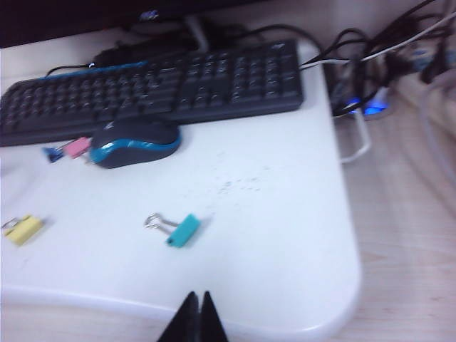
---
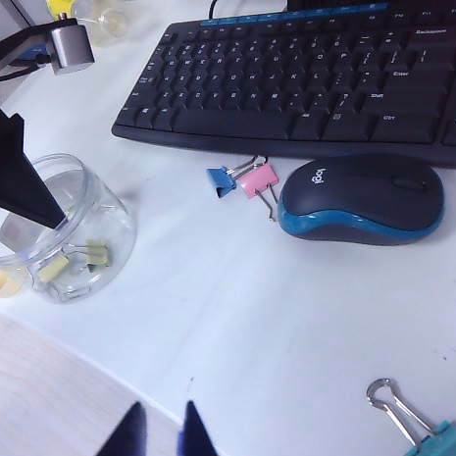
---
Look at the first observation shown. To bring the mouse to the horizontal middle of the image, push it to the right.
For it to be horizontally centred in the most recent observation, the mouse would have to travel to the left.
